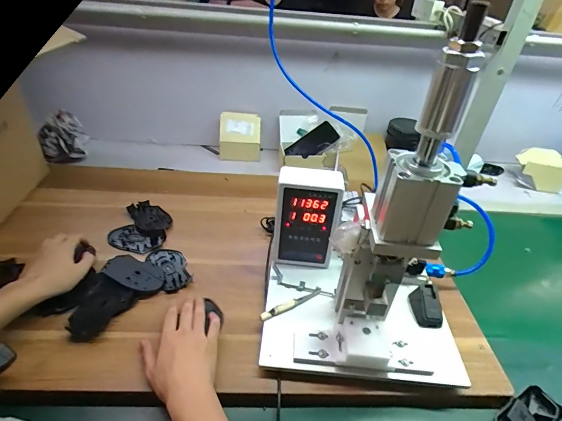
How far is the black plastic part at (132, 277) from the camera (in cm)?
61.5
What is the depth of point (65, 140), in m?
0.857
